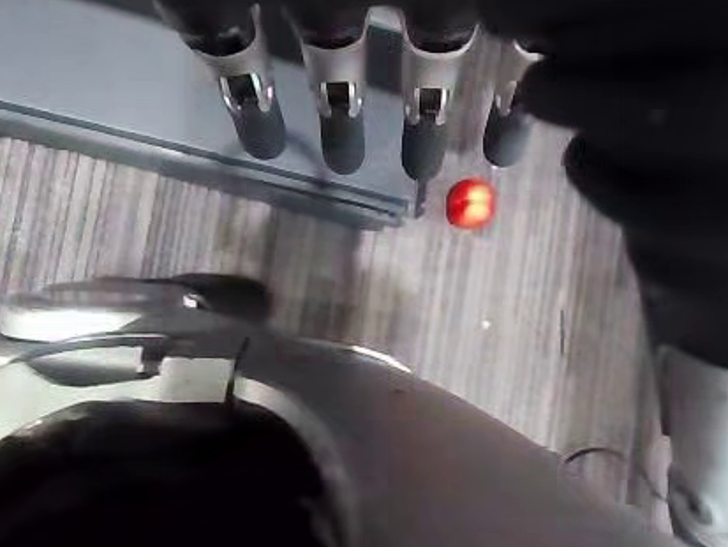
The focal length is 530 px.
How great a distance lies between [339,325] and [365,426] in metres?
0.52

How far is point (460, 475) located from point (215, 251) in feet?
1.80

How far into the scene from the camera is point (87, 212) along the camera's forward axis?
596mm

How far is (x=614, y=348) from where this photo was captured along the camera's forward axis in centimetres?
71.4

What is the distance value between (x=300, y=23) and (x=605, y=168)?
0.231 feet

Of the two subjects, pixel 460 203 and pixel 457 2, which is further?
pixel 460 203

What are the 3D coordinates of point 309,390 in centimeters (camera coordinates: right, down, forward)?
(-1.5, 3.2, 14.7)

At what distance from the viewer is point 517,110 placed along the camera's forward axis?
0.495 feet

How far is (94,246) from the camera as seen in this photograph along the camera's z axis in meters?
0.60

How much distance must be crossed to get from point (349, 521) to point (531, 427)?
25.20 inches

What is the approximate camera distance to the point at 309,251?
0.64 meters

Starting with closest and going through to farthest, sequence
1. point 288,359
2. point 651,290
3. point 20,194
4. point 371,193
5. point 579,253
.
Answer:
point 651,290 → point 288,359 → point 371,193 → point 20,194 → point 579,253

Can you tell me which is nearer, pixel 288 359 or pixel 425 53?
pixel 425 53

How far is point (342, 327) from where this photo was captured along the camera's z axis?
0.65 metres

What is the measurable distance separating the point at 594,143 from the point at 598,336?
710 mm

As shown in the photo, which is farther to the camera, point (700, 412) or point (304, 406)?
point (304, 406)

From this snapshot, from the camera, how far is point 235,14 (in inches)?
3.99

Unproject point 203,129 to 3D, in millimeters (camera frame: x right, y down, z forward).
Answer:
(-148, -133, 516)

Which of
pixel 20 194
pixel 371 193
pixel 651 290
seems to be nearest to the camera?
pixel 651 290

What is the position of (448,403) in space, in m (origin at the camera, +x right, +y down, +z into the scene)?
(0.022, 0.034, 0.136)

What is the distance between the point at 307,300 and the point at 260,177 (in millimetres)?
171

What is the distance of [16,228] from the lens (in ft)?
1.91

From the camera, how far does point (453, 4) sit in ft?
0.28
